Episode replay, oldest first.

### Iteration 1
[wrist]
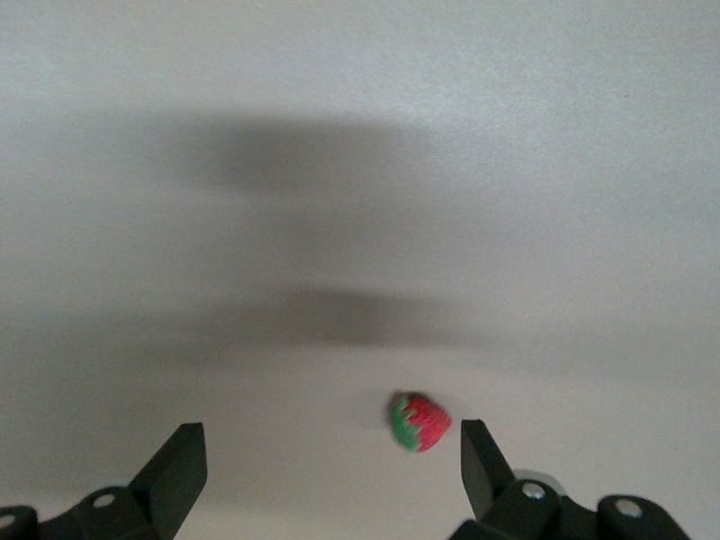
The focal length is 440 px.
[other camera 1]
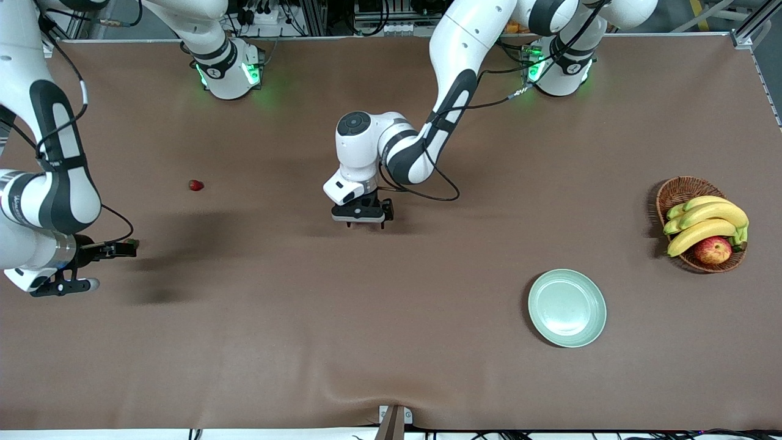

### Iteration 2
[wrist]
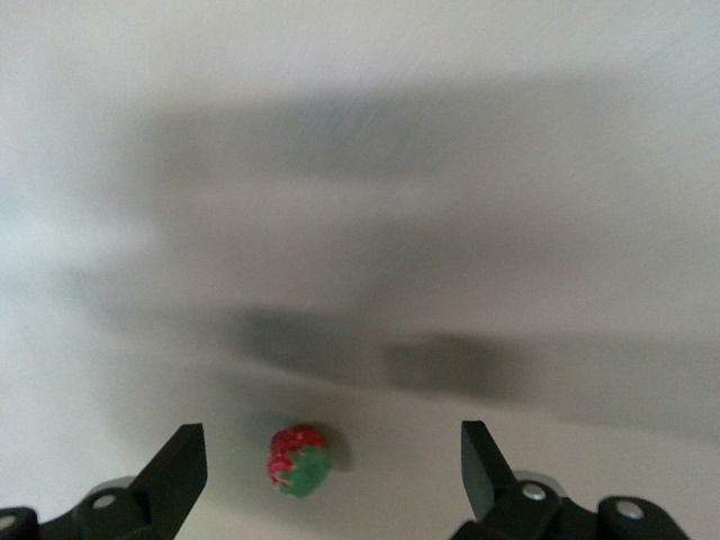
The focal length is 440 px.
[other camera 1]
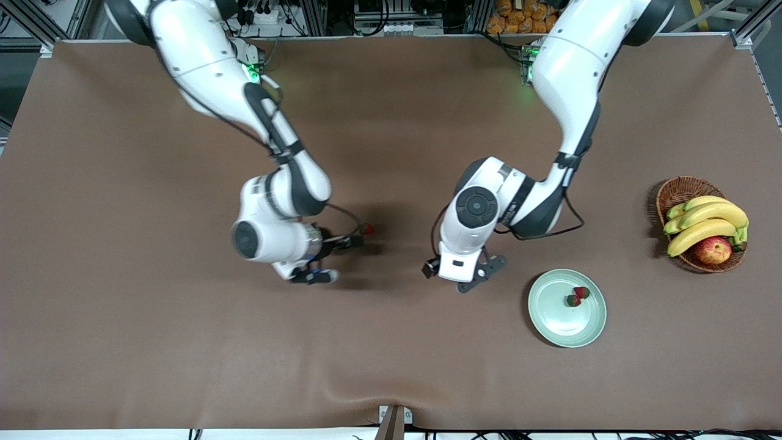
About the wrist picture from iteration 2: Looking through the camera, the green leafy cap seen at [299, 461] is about 0.212 m away.
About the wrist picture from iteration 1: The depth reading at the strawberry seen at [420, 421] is 0.245 m.
